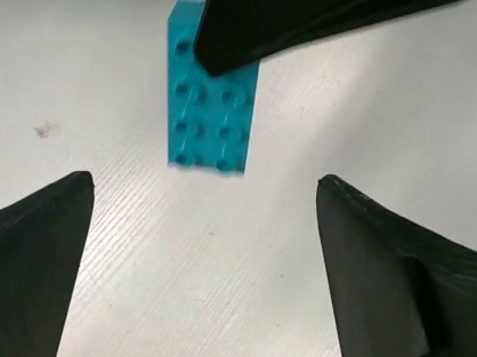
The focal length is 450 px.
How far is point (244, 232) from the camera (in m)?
0.382
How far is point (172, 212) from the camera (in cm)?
38.7
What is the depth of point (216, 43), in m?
0.128
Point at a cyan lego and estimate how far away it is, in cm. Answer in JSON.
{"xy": [208, 108], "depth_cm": 14.9}
